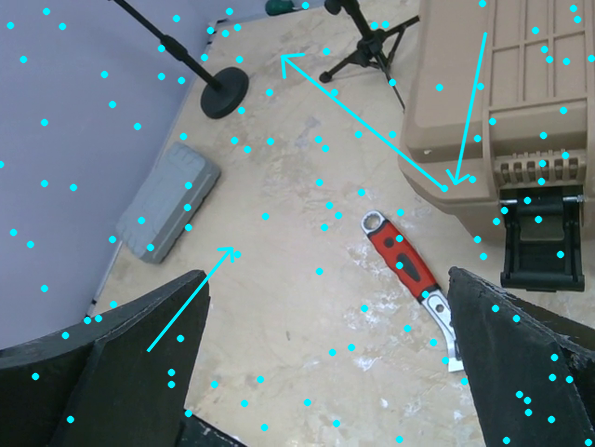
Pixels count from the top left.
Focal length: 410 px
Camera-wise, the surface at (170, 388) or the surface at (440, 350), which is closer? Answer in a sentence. The surface at (170, 388) sits closer.
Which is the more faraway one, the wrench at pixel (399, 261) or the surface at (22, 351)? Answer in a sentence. The wrench at pixel (399, 261), it's more distant.
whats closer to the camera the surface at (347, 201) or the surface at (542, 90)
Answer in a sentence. The closer one is the surface at (542, 90).
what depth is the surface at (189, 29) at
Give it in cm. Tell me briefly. About 92.4cm from the camera.
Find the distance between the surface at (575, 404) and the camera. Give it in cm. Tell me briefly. About 6.9cm from the camera.
